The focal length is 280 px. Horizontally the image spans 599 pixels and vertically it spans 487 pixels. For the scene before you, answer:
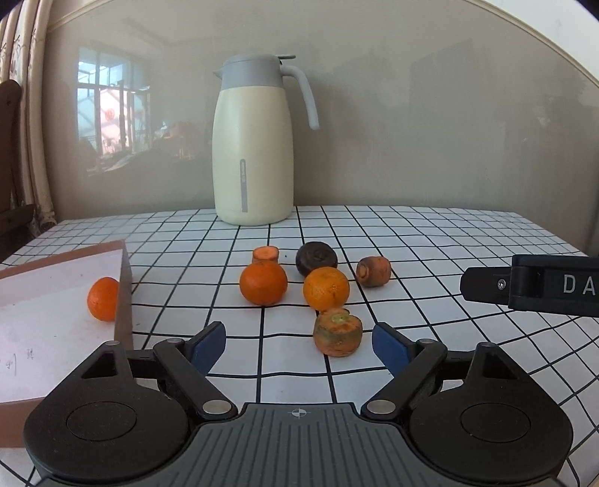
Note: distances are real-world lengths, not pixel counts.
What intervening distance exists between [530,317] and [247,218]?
392 mm

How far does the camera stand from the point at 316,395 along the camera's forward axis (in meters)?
0.16

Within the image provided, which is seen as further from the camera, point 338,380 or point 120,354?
point 338,380

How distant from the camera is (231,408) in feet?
0.20

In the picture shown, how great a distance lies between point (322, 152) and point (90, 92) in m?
0.55

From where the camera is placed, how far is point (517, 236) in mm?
409

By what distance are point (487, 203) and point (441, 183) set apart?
0.16m

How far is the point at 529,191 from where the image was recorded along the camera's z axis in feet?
1.85

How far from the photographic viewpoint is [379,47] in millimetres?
424

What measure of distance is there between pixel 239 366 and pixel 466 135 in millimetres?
634

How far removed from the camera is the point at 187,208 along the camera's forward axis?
1.771 feet

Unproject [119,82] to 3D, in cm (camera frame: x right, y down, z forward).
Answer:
(-38.0, -37.2, 41.2)

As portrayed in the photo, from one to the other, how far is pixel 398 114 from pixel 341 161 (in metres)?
0.16

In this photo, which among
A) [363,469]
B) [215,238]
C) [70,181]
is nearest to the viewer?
[363,469]

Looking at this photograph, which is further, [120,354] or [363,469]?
[120,354]

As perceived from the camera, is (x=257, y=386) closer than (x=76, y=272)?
Yes

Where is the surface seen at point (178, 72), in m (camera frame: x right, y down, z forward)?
(-0.240, -0.368, 0.423)

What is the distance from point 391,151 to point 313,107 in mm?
219

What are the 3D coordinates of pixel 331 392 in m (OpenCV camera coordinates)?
(0.020, 0.083, 0.159)

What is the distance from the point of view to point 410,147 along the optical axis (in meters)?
0.52

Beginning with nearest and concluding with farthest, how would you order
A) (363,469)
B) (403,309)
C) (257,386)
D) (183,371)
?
(363,469) → (183,371) → (257,386) → (403,309)

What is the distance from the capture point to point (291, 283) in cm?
27.6

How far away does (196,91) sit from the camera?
1.460ft
